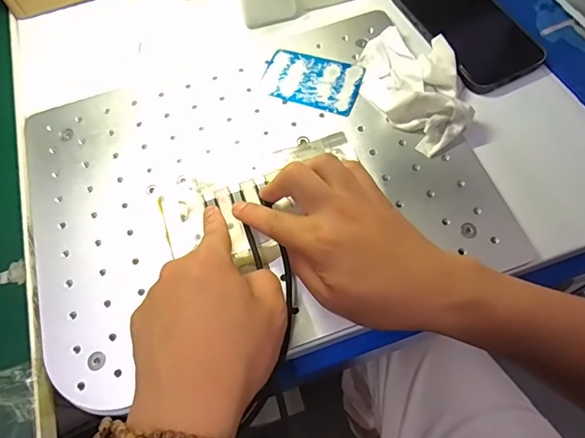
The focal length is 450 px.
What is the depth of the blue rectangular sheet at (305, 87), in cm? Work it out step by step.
Edges: (263, 73), (358, 93)
True size ≈ 8.5 cm
Apparent size = sqrt((358 - 263)^2 + (93 - 73)^2) = 97 px
Depth = focal length * true size / apparent size = 450 * 8.5 / 97 = 39.4 cm
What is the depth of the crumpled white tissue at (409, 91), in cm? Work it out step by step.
Edges: (373, 38), (465, 128)
True size ≈ 10.7 cm
Apparent size = sqrt((465 - 373)^2 + (128 - 38)^2) = 129 px
Depth = focal length * true size / apparent size = 450 * 10.7 / 129 = 37.3 cm
